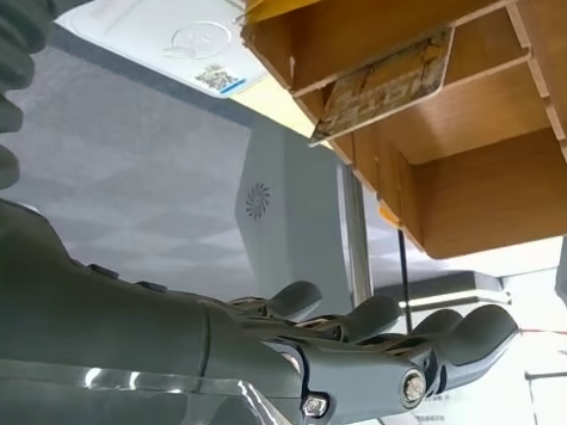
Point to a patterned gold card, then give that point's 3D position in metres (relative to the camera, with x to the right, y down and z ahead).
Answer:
(384, 85), at (0.038, -0.048, 0.188)

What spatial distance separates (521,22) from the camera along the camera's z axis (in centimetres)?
18.1

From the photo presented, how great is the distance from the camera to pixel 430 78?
6.65 inches

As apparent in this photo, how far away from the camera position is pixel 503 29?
19.9 centimetres

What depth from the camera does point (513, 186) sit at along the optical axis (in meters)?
0.278

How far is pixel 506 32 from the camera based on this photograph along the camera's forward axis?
197 millimetres

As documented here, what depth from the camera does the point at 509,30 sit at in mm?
197
